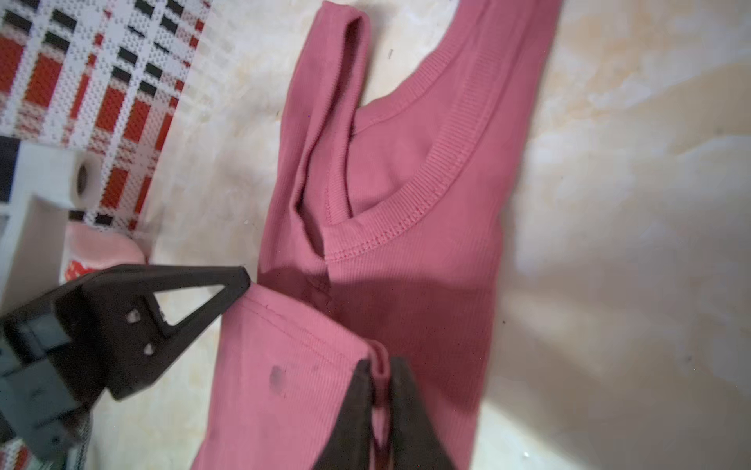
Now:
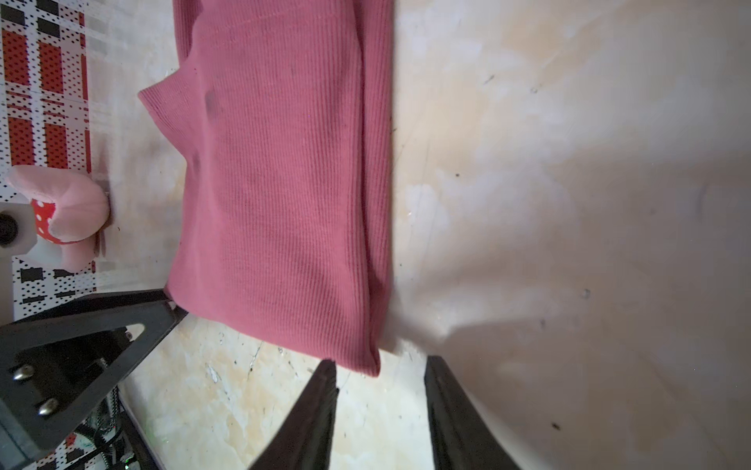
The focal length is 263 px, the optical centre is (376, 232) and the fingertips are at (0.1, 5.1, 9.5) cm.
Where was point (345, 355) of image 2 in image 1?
out of view
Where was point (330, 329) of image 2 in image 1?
out of view
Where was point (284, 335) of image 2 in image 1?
out of view
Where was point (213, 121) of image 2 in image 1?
[275, 397]
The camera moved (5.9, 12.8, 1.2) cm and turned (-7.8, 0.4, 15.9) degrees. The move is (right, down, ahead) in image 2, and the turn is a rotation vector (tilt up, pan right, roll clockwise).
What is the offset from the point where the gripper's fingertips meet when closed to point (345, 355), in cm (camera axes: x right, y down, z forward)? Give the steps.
Same point in image 1: out of view, so can't triangulate
Estimated depth: about 11.2 cm
Right of the camera: about -1.3 cm
Down from the camera: about 4.9 cm
Offset = (right, down, depth) - fingertips = (-1.3, 4.9, 11.2) - (0.1, 5.1, 9.5) = (-1.4, -0.2, 1.7) cm
Between the fingers? no
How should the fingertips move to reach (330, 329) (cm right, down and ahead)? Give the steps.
Same point in image 1: out of view, so can't triangulate
Estimated depth: about 11.5 cm
Right of the camera: about -2.0 cm
Down from the camera: about 4.0 cm
Offset = (right, down, depth) - fingertips = (-2.0, 4.0, 11.5) - (0.1, 5.1, 9.5) = (-2.1, -1.1, 2.0) cm
Between the fingers? no
